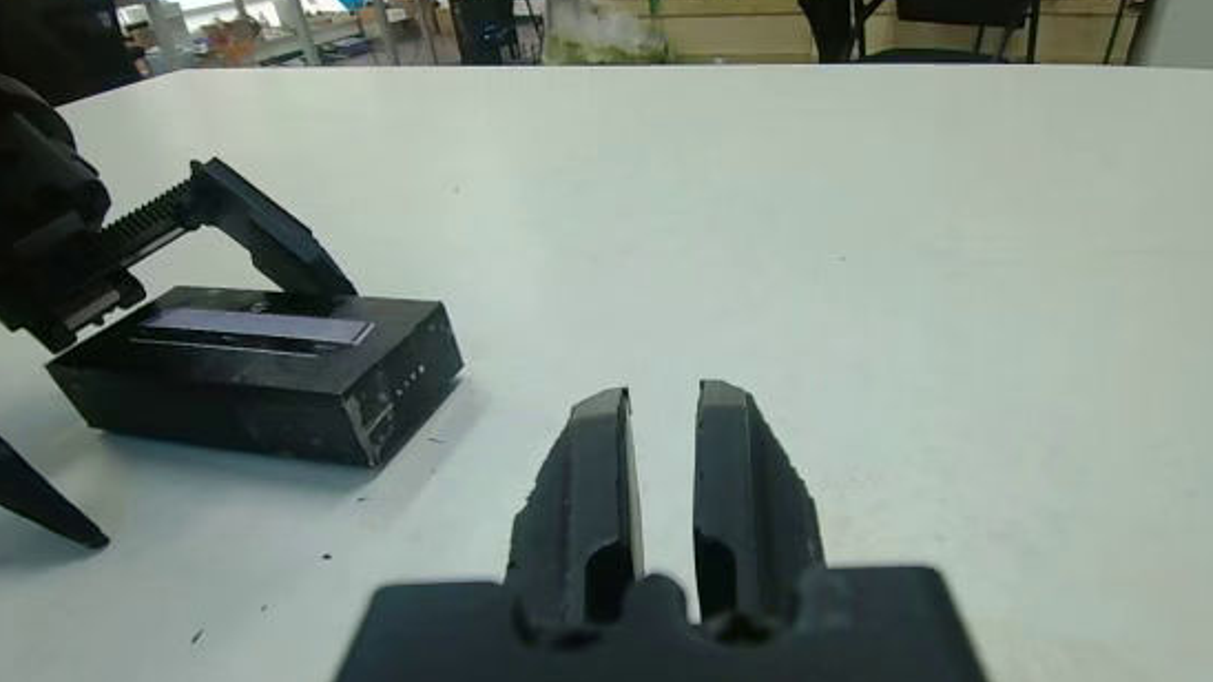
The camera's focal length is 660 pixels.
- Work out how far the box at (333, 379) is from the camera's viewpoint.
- 18.5 centimeters.
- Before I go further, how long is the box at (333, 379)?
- 12.2 centimeters.
